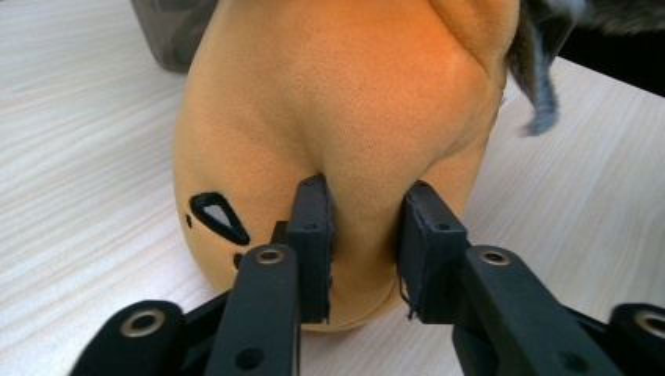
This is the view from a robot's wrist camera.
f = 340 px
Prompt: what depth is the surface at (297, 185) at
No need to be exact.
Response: ~10 centimeters

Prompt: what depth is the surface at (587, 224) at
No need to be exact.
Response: ~20 centimeters

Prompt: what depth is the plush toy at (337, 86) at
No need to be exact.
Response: ~10 centimeters

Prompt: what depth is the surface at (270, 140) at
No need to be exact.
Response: ~9 centimeters

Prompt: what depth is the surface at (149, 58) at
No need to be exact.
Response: ~28 centimeters

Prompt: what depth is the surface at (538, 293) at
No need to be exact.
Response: ~6 centimeters

